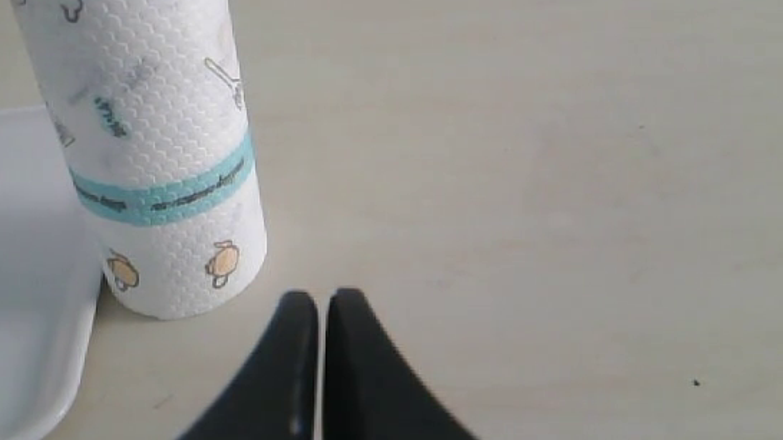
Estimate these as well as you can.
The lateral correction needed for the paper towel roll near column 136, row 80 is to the left.
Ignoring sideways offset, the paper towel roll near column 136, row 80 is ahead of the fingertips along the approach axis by 0.16 m.
